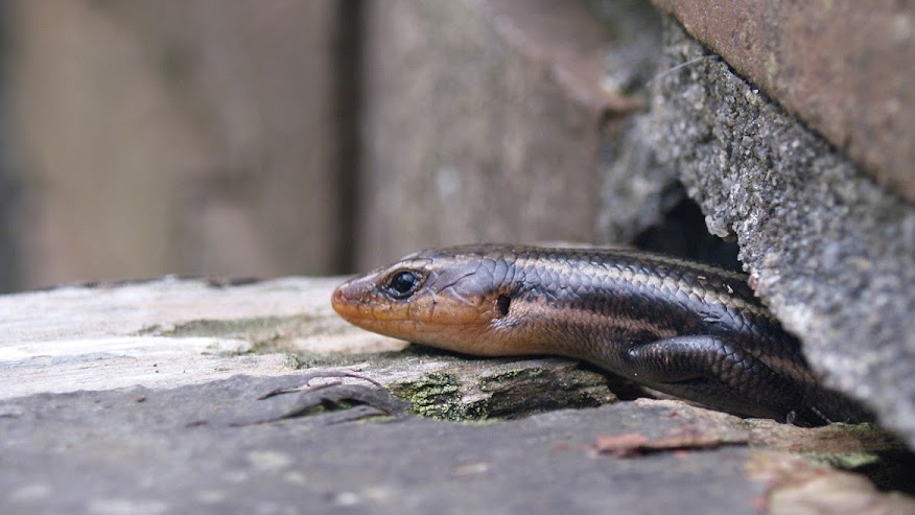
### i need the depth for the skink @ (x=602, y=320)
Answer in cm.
The skink @ (x=602, y=320) sits about 21.8 centimetres away.

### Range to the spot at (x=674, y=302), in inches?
Around 8.6 inches.

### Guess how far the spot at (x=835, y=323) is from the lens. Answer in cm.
17.6 centimetres, roughly.

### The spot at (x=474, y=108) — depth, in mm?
Somewhere near 281 millimetres.

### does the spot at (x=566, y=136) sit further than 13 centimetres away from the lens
Yes.

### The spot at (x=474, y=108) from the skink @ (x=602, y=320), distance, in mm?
Looks like 74 millimetres.

